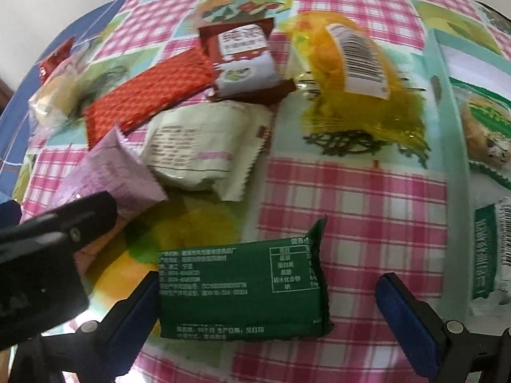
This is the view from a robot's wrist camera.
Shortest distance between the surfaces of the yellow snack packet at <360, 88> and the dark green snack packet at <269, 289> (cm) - 4 centimeters
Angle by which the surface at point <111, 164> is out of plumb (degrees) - 52 degrees
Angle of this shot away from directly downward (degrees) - 23 degrees
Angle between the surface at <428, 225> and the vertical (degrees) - 90 degrees
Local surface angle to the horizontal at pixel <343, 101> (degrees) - 67 degrees
